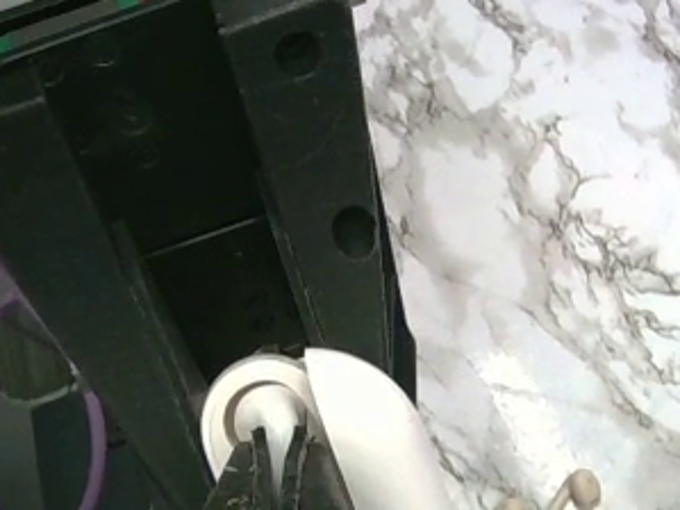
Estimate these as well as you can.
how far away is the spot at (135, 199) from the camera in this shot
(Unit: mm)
173 mm
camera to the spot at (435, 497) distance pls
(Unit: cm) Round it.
14 cm
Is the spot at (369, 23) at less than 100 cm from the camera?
yes
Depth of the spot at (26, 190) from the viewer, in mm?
148 mm
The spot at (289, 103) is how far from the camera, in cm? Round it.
15 cm
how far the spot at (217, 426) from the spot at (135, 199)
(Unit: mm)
48 mm
